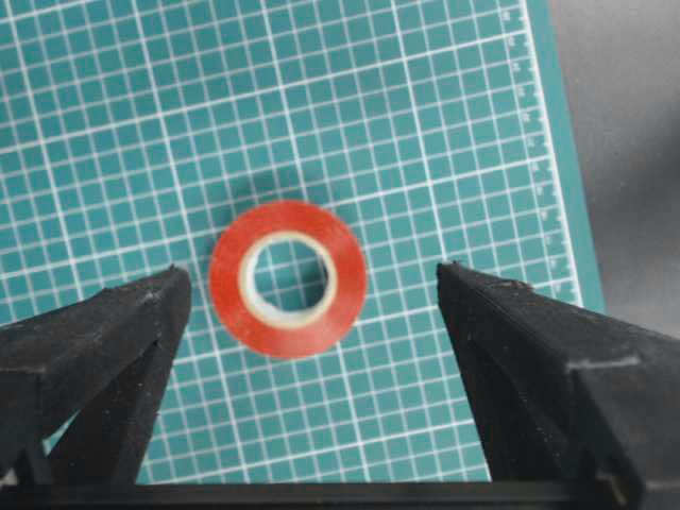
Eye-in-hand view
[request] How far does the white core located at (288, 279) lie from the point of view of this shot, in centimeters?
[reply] 27.6
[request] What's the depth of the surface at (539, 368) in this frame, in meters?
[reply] 0.105
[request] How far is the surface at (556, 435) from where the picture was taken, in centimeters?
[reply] 12.5
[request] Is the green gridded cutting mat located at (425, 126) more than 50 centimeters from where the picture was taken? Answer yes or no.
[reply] No
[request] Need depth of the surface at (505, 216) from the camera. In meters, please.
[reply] 0.271
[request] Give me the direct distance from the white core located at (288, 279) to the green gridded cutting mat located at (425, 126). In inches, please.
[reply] 3.2
